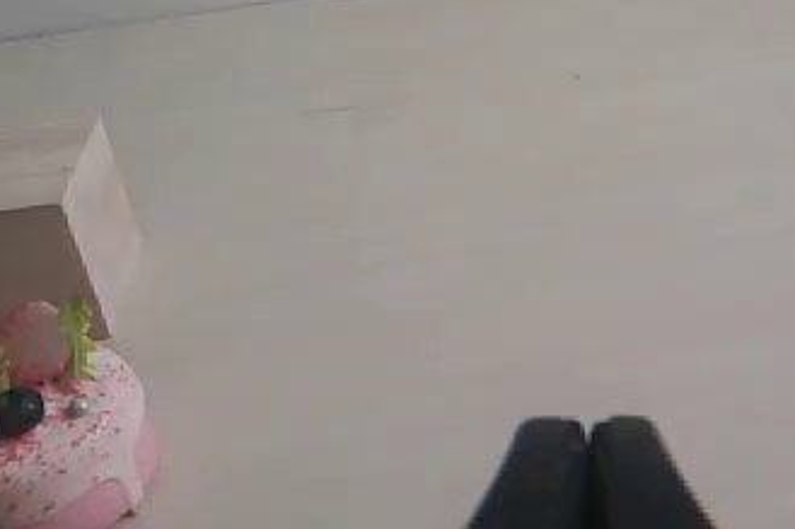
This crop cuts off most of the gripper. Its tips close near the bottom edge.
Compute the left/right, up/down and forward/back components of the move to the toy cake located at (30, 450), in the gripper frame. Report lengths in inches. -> Left 5.9 inches, down 4.5 inches and forward 7.2 inches
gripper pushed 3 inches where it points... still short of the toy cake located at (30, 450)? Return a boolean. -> True
